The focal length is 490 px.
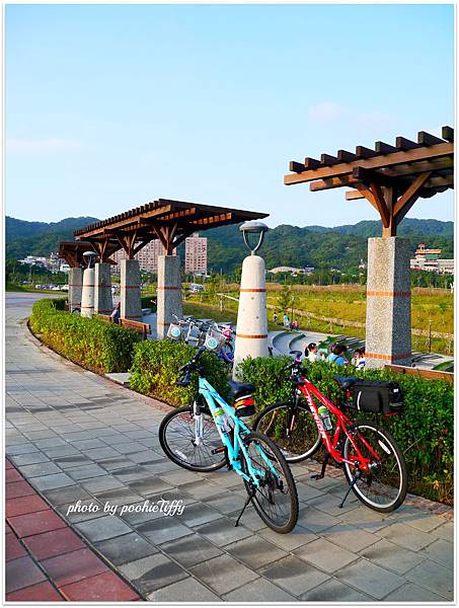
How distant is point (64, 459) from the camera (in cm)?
477

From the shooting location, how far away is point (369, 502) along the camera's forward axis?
371cm

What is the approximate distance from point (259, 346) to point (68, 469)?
3350mm

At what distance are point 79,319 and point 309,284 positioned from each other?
144 feet

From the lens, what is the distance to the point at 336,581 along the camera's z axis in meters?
2.77

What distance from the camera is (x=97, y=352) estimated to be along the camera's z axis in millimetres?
9734

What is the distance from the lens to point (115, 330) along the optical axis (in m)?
9.12

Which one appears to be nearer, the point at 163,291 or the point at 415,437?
the point at 415,437

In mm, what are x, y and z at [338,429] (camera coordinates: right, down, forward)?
(876, 1002, 3938)

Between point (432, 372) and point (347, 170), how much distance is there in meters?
2.96

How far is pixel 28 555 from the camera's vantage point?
119 inches

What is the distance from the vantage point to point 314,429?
4832mm

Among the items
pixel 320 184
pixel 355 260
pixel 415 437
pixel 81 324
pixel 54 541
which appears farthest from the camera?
pixel 355 260

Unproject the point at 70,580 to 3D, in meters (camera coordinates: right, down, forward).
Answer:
(-0.90, 1.56, 2.77)

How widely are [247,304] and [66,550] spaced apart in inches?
179

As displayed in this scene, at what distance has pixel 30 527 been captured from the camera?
3.40 meters

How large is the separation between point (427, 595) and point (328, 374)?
7.39 feet

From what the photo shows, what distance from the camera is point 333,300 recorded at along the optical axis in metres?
35.2

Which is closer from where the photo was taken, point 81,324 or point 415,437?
point 415,437

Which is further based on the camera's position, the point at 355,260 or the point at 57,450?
the point at 355,260

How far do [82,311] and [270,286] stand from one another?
106 feet

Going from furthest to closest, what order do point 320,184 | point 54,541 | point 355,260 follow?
1. point 355,260
2. point 320,184
3. point 54,541

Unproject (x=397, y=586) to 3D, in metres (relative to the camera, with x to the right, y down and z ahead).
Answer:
(0.93, 1.57, 2.73)
